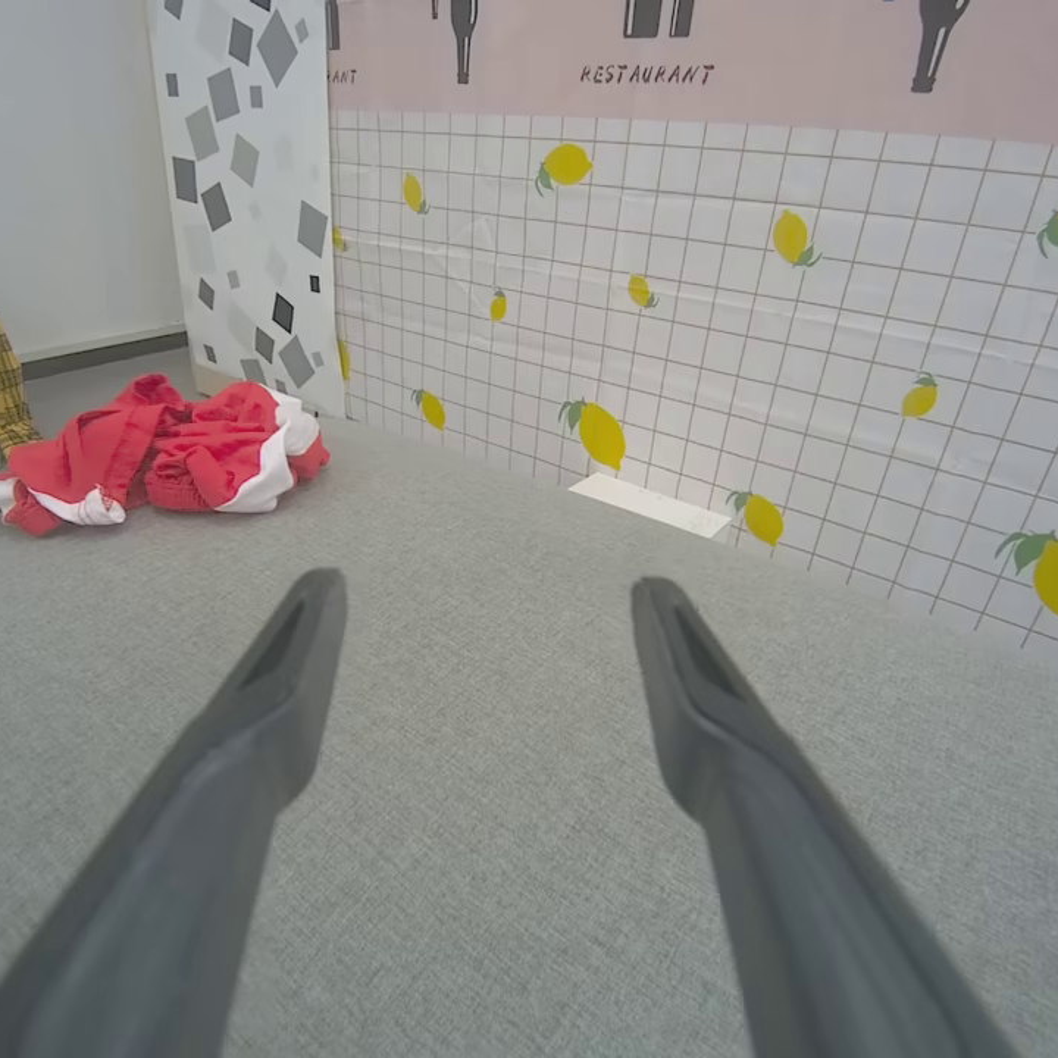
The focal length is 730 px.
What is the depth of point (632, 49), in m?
0.844
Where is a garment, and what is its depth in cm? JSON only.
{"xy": [171, 453], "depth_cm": 47.7}
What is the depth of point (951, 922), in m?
0.239
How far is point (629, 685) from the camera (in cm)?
33.8
